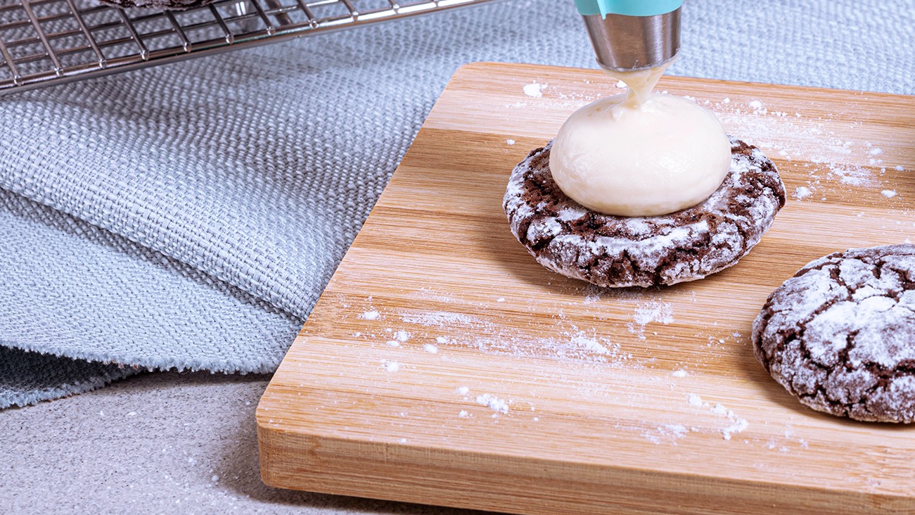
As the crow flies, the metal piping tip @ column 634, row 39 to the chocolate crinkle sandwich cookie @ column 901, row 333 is 9.0 centimeters.
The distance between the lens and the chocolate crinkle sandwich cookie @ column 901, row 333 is 44.5 centimeters.
